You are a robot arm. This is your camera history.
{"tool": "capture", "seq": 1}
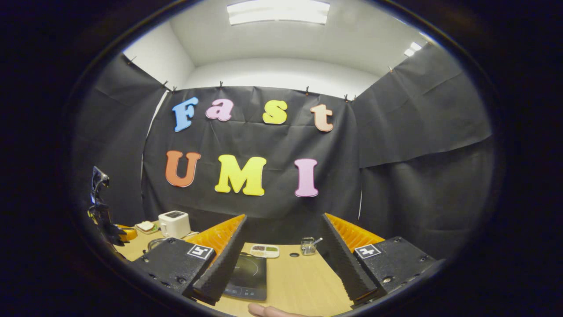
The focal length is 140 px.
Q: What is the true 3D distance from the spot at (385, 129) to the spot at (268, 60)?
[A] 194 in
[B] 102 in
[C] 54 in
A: B
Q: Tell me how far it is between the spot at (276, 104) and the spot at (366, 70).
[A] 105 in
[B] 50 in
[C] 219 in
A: A
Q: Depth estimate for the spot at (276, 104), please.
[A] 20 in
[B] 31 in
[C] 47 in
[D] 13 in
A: C
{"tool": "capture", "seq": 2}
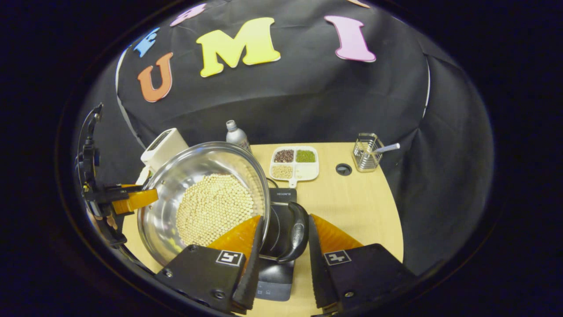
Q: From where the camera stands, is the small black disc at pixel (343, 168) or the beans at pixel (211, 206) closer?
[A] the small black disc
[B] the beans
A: B
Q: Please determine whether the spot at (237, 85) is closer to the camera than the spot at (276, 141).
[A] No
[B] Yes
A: B
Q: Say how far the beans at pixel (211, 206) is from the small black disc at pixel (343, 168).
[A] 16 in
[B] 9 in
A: A
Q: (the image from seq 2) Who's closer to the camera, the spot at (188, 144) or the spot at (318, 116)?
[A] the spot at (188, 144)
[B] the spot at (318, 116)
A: B
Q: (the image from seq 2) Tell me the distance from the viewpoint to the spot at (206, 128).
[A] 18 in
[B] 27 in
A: B
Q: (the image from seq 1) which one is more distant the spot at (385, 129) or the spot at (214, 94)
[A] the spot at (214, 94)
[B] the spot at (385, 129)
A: A
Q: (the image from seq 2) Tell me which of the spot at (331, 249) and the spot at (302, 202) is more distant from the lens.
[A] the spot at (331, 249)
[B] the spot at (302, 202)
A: B
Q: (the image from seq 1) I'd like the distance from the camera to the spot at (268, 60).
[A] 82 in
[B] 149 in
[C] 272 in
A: A
